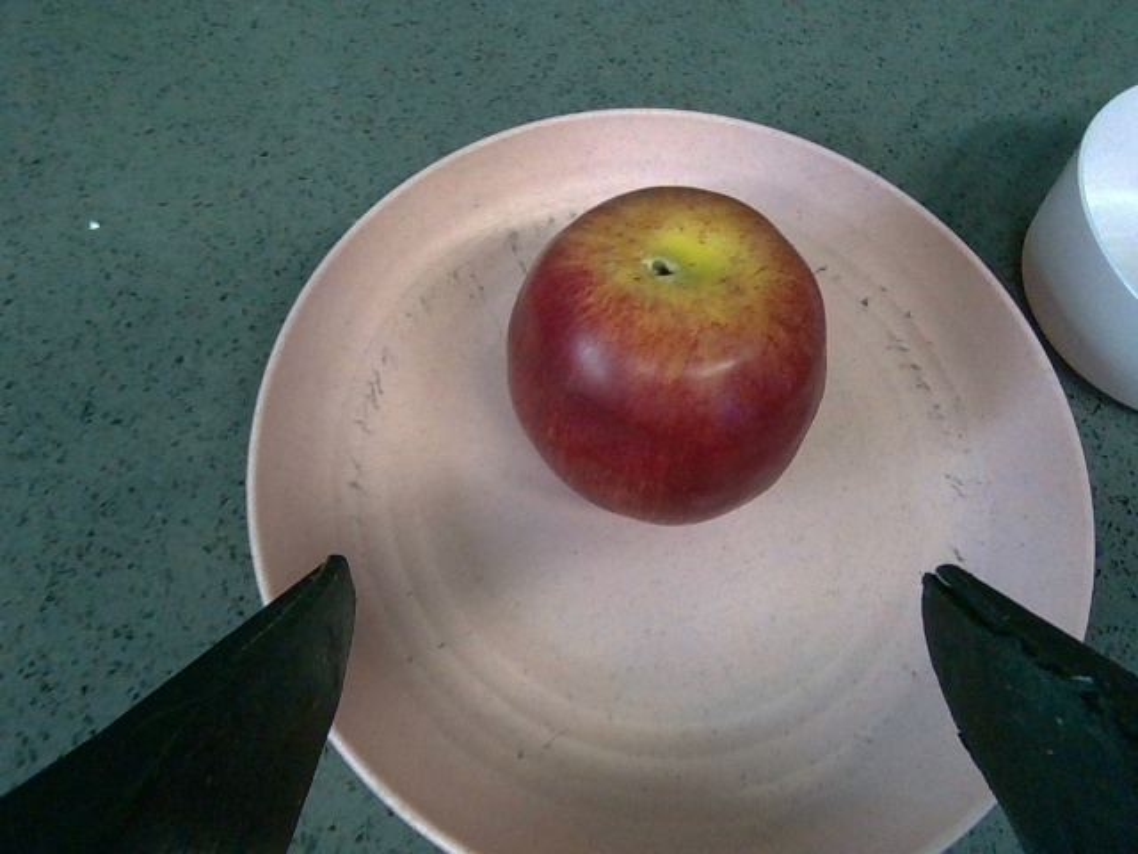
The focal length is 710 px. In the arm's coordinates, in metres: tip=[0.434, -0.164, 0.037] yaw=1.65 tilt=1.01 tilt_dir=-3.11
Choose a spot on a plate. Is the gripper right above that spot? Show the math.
Plate: pixel (578, 676)
Spot straight below the gripper: (568, 685)
Offset right in the picture ~ 0.002 m
Offset up in the picture ~ 0.003 m
Picture right, in the arm's axes = (cos(yaw), sin(yaw)) = (cos(1.65), sin(1.65)) = (-0.079, 0.997)
Picture up, in the arm's axes = (-sin(yaw), cos(yaw)) = (-0.997, -0.079)
Move = offset right * picture right + offset up * picture up = 0.002 * (-0.079, 0.997) + 0.003 * (-0.997, -0.079) = (-0.003, 0.002) m
Target = tip + move = (0.434, -0.164) + (-0.003, 0.002) = (0.431, -0.162) m
Length of the move = sqrt((-0.003)**2 + 0.002**2) = 0.004 m
Lined up (within 0.02 m)? 0.004 < 0.02, so yes
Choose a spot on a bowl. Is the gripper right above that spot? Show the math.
Bowl: pixel (1080, 248)
Spot straight below the gripper: (568, 685)
Offset right in the picture ~ 0.146 m
Offset up in the picture ~ 0.120 m
Picture right, in the arm's axes = (cos(yaw), sin(yaw)) = (cos(1.65), sin(1.65)) = (-0.079, 0.997)
Picture up, in the arm's axes = (-sin(yaw), cos(yaw)) = (-0.997, -0.079)
Move = offset right * picture right + offset up * picture up = 0.146 * (-0.079, 0.997) + 0.120 * (-0.997, -0.079) = (-0.131, 0.136) m
Target = tip + move = (0.434, -0.164) + (-0.131, 0.136) = (0.303, -0.028) m
Length of the move = sqrt((-0.131)**2 + 0.136**2) = 0.189 m
Lined up (within 0.02 m)? 0.189 >= 0.02, so no
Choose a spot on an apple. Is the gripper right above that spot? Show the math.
Apple: pixel (665, 338)
Spot straight below the gripper: (568, 685)
Offset right in the picture ~ 0.013 m
Offset up in the picture ~ 0.057 m
Picture right, in the arm's axes = (cos(yaw), sin(yaw)) = (cos(1.65), sin(1.65)) = (-0.079, 0.997)
Picture up, in the arm's axes = (-sin(yaw), cos(yaw)) = (-0.997, -0.079)
Move = offset right * picture right + offset up * picture up = 0.013 * (-0.079, 0.997) + 0.057 * (-0.997, -0.079) = (-0.058, 0.008) m
Target = tip + move = (0.434, -0.164) + (-0.058, 0.008) = (0.376, -0.156) m
Length of the move = sqrt((-0.058)**2 + 0.008**2) = 0.059 m
Lined up (within 0.02 m)? 0.059 >= 0.02, so no
